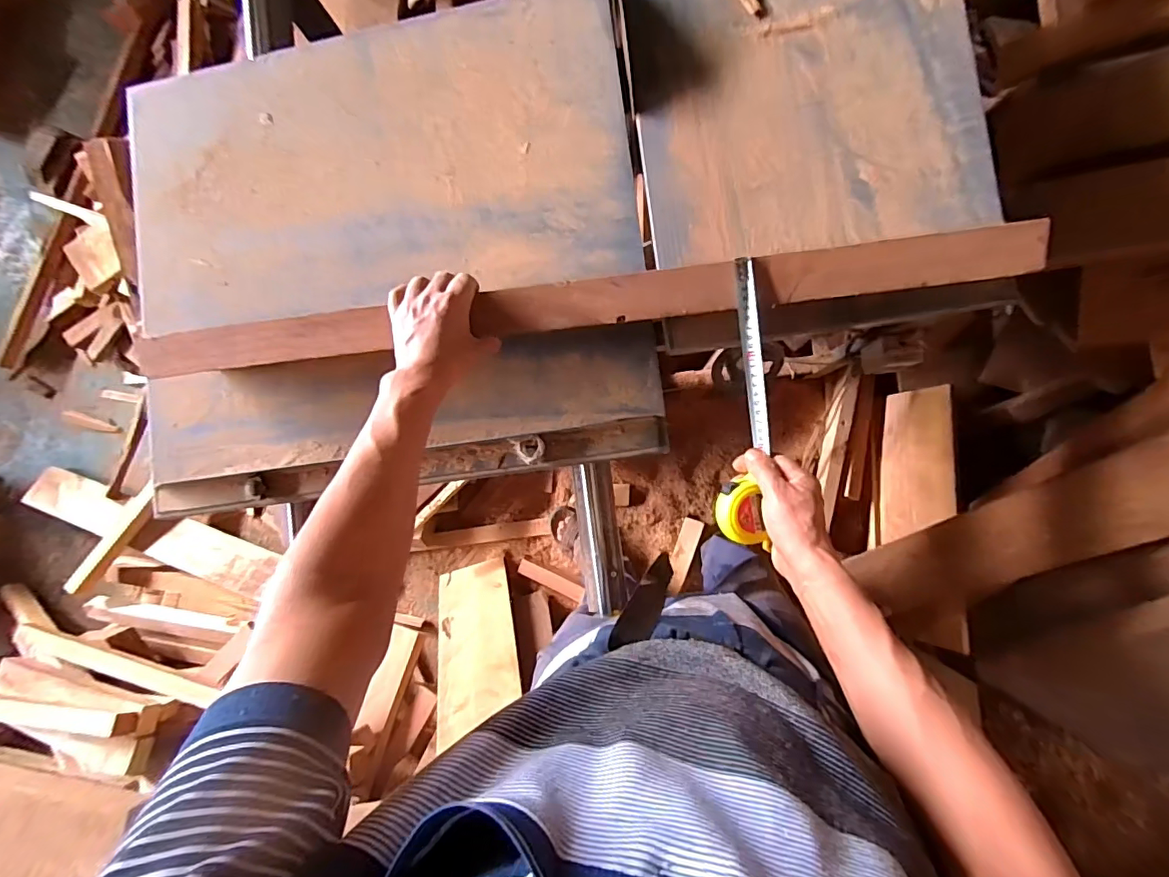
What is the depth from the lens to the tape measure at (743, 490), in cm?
53.1
